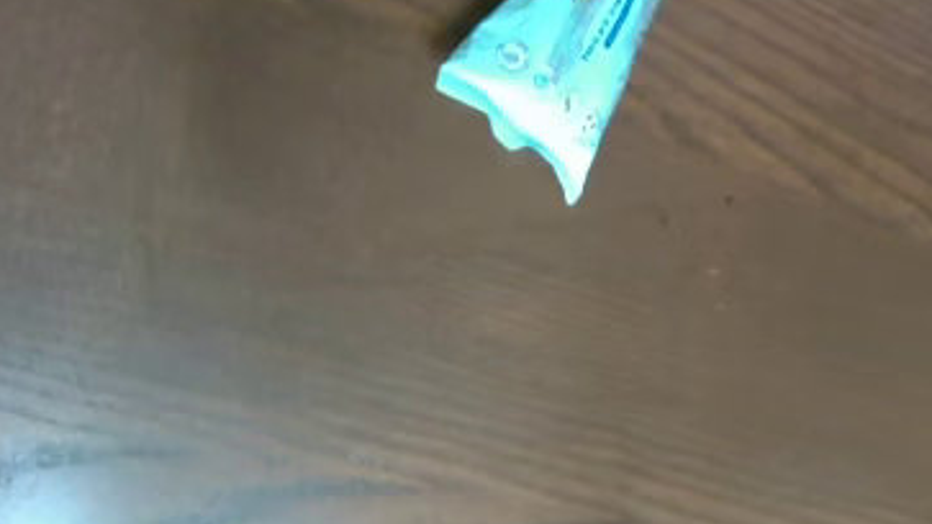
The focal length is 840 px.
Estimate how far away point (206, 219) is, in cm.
33.0
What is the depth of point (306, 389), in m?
0.353
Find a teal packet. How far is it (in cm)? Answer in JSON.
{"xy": [535, 70], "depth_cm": 33.4}
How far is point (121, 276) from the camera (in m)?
0.322
